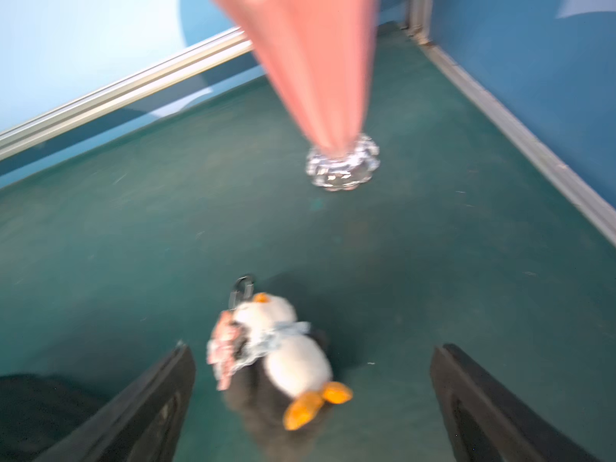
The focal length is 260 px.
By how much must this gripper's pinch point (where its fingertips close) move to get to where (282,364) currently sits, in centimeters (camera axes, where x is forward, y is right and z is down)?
(9.5, -1.8, 4.2)

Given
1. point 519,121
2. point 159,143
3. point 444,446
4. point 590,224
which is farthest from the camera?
point 159,143

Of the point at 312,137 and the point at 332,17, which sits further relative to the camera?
the point at 312,137

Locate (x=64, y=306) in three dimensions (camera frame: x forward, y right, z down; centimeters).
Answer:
(34.5, -32.8, 9.4)

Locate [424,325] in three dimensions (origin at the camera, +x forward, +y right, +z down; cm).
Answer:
(23.9, 10.6, 8.0)

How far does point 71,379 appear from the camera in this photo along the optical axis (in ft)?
0.960

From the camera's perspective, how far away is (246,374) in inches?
7.58

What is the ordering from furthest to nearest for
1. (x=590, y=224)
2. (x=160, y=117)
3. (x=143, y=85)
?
(x=160, y=117) > (x=143, y=85) > (x=590, y=224)

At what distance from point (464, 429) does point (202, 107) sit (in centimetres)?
56.8

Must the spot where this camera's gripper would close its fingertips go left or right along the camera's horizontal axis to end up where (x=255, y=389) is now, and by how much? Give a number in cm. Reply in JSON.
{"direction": "left", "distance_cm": 3.7}

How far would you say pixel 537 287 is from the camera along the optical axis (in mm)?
234

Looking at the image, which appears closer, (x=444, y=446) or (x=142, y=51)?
(x=444, y=446)

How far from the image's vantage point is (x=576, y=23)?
26.4 centimetres

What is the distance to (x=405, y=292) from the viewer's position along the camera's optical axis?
0.842ft

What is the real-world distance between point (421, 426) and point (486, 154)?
0.908ft

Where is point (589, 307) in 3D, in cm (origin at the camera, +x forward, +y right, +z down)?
(21.9, 23.3, 5.9)

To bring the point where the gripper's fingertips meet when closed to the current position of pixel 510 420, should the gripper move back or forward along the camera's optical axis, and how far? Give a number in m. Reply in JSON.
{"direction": "back", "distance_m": 0.040}

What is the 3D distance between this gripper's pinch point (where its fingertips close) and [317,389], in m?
0.110

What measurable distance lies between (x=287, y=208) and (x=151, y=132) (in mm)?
362

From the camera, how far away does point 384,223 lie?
29.6 cm

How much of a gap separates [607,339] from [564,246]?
75 mm

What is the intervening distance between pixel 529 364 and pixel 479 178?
6.98 inches

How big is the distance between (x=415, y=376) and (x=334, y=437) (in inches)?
3.23

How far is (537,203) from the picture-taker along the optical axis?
0.878 ft

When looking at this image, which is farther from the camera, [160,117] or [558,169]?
[160,117]

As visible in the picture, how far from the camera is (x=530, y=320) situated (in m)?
0.224

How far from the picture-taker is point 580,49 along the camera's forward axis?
0.268 m
